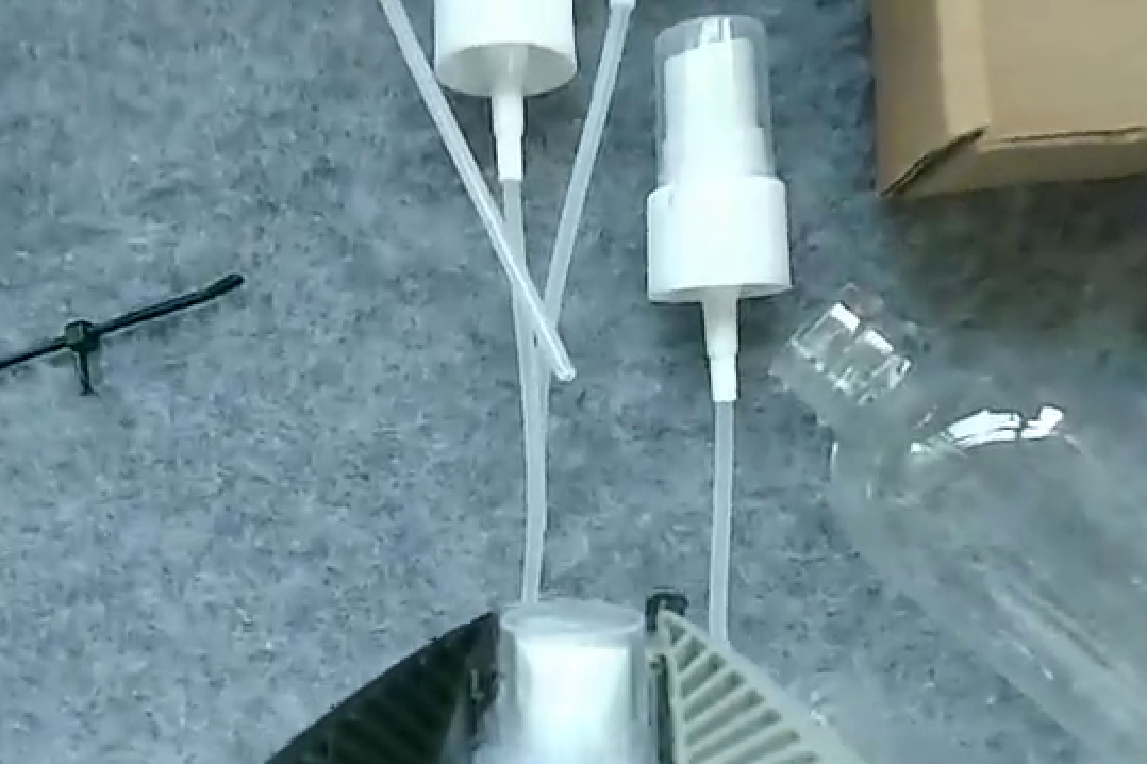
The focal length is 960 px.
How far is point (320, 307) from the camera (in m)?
0.18
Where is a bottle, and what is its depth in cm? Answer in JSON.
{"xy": [1045, 530], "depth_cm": 16.5}
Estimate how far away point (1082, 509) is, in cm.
16.4
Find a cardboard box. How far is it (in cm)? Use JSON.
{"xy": [990, 109], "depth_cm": 11.8}
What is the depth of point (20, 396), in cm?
18.8
